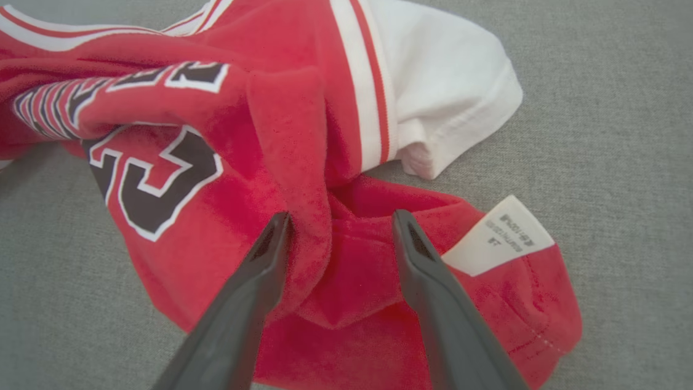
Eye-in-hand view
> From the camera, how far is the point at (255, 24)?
approx. 147 mm
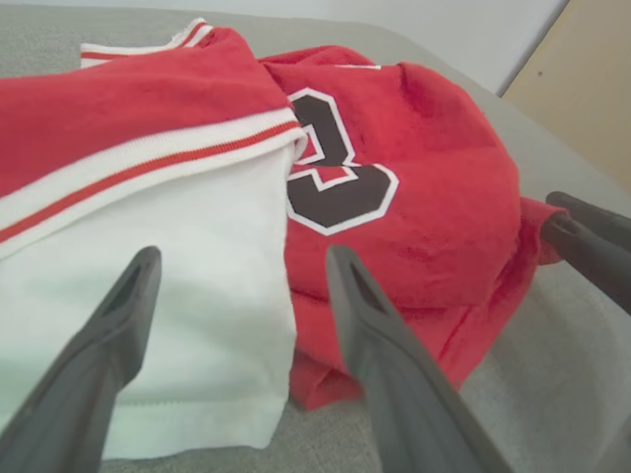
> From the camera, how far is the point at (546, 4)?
approx. 1162 mm
